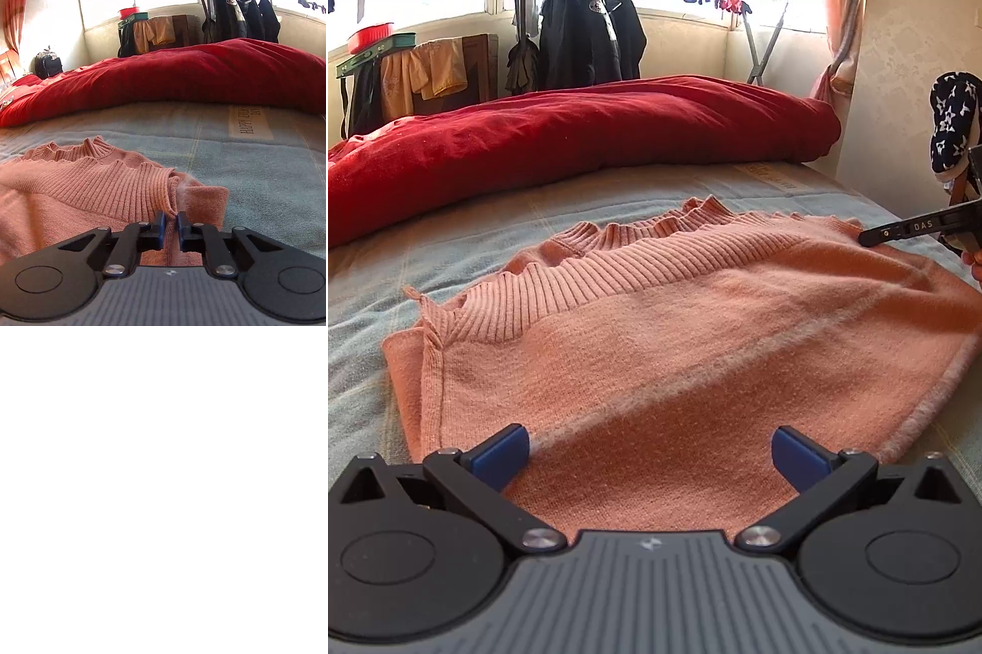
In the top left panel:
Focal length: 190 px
Query: Depth order question: does the red duvet at column 177, row 75 come after the pink sweater at column 59, row 201 going away from the camera?
Result: Yes
Query: what is distance of pixel column 15, row 168 to the camera
Result: 26.1 centimetres
Query: Say which is nearer to the lens: pixel column 289, row 112 or pixel column 282, row 136.
Result: Pixel column 282, row 136
Query: Measure the pink sweater at column 59, row 201 to the red duvet at column 177, row 75, straight line.
Result: 34.1 centimetres
